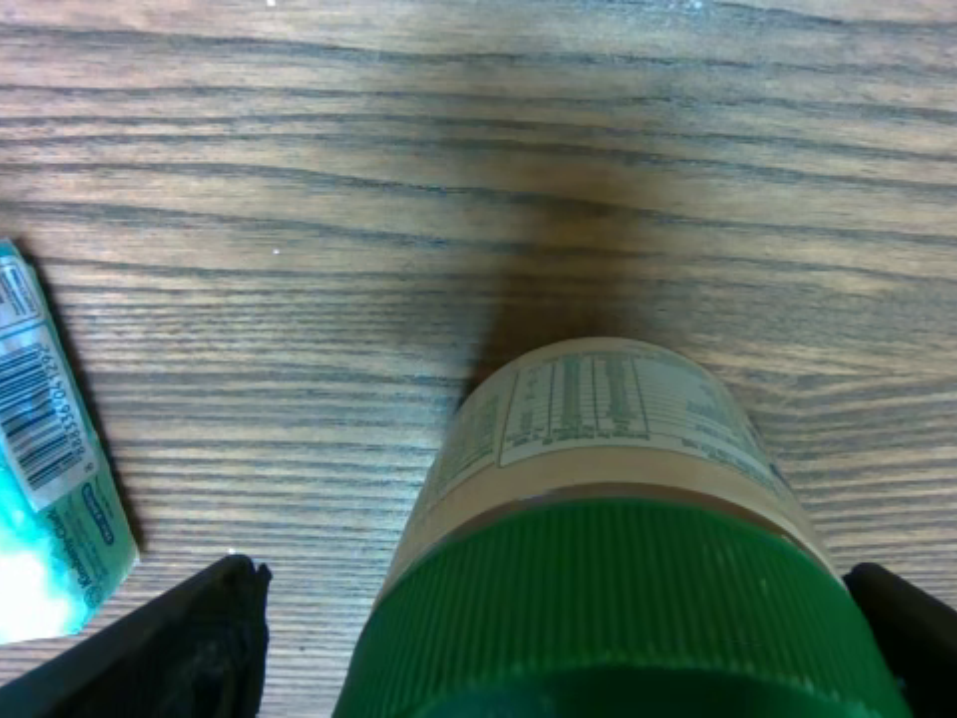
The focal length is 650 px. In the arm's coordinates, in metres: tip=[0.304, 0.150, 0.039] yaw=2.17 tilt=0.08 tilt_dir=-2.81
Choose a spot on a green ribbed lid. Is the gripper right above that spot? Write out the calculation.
Green ribbed lid: pixel (611, 607)
Where the gripper would land: (564, 445)
Offset right in the image ≈ 0.004 m
Offset up in the image ≈ 0.022 m (measured parallel to the ground, though from here the point appears below the landing spot)
Image right, in the arm's axes = (cos(yaw), sin(yaw)) = (cos(2.17), sin(2.17)) = (-0.564, 0.826)
Image up, in the arm's axes = (-sin(yaw), cos(yaw)) = (-0.826, -0.564)
Move = offset right × image right + offset up × image up = 0.004 × (-0.564, 0.826) + 0.022 × (-0.826, -0.564) = (-0.020, -0.009) m
New position = tip + move = (0.304, 0.150) + (-0.020, -0.009) = (0.284, 0.141) m
Length of the move = √((-0.020)² + (-0.009)²) = 0.022 m
Lined up (within 0.02 m)? 0.022 ≥ 0.02, so no
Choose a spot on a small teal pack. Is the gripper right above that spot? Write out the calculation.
Small teal pack: pixel (36, 545)
Where the gripper would land: (564, 445)
Offset right in the image ≈ -0.100 m
Offset up in the image ≈ -0.009 m
Image right, in the arm's axes = (cos(yaw), sin(yaw)) = (cos(2.17), sin(2.17)) = (-0.564, 0.826)
Image up, in the arm's axes = (-sin(yaw), cos(yaw)) = (-0.826, -0.564)
Move = offset right × image right + offset up × image up = -0.100 × (-0.564, 0.826) + (-0.009) × (-0.826, -0.564) = (0.064, -0.078) m
New position = tip + move = (0.304, 0.150) + (0.064, -0.078) = (0.368, 0.072) m
Length of the move = √(0.064² + (-0.078)²) = 0.101 m
Lined up (within 0.02 m)? 0.101 ≥ 0.02, so no
